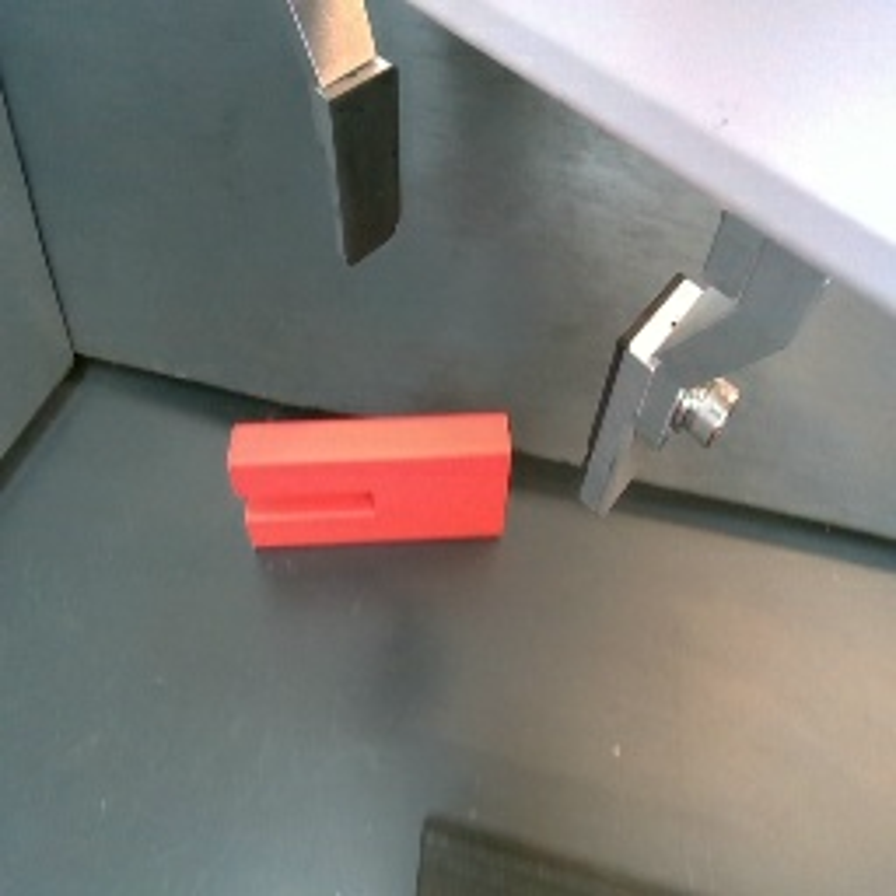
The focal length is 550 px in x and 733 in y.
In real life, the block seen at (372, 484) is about 0.099 metres long.
